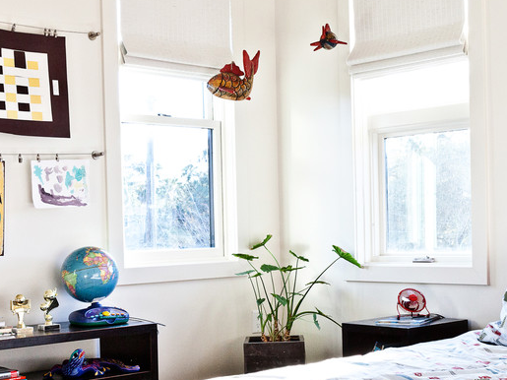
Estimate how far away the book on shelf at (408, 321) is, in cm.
405.9
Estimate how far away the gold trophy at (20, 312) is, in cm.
366.4
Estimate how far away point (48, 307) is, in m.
3.809
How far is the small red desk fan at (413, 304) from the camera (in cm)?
421.5
